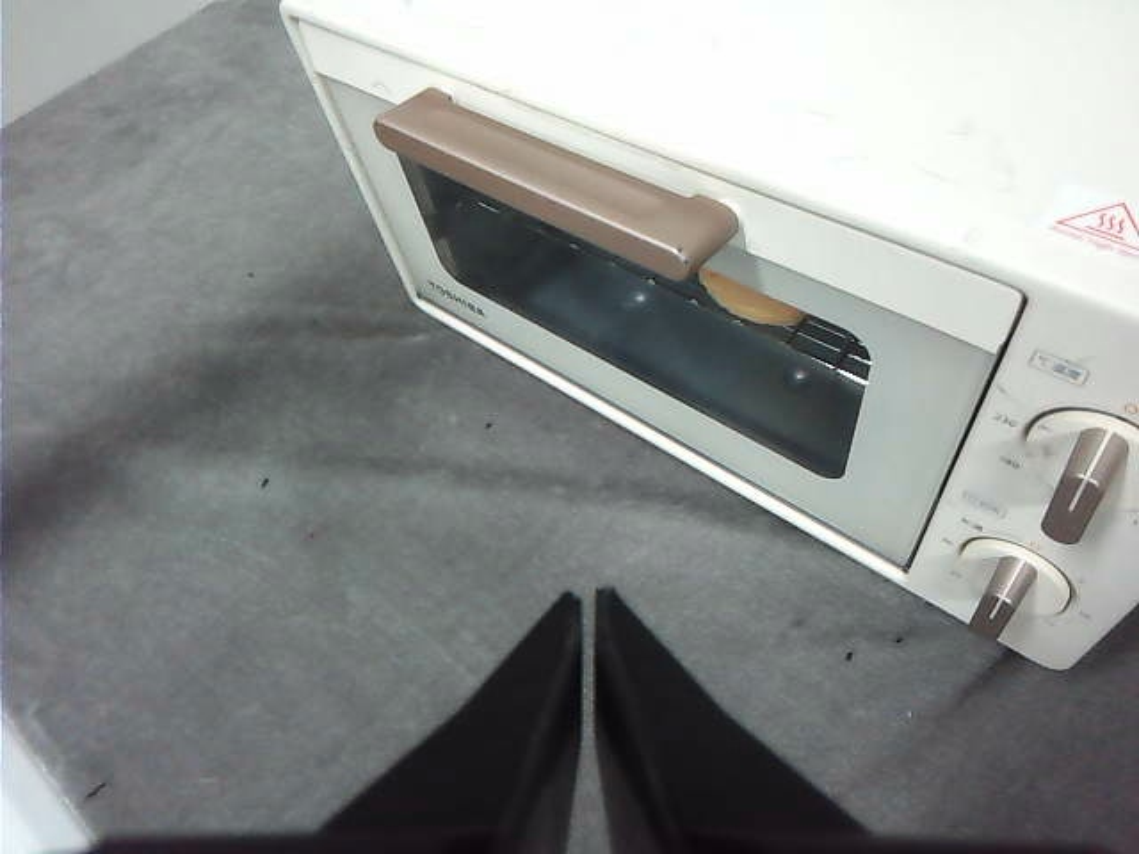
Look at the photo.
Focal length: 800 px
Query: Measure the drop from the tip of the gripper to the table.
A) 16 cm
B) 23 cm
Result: B)
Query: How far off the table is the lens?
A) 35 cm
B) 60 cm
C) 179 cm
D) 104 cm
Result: A)
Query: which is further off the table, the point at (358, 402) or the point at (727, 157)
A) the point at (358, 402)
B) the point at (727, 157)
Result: B)
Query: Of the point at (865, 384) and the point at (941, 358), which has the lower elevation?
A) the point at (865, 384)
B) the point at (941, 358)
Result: A)
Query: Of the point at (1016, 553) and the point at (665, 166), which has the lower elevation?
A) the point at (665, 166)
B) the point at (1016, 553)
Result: B)
